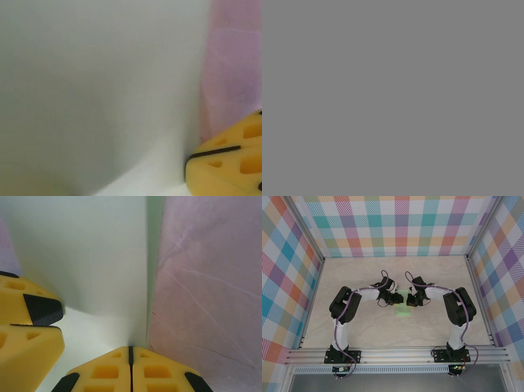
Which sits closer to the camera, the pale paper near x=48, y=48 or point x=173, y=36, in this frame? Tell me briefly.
The pale paper near x=48, y=48 is closer.
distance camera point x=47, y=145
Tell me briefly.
Around 8.2 centimeters.
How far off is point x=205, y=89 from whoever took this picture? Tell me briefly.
12.7 centimeters, roughly.
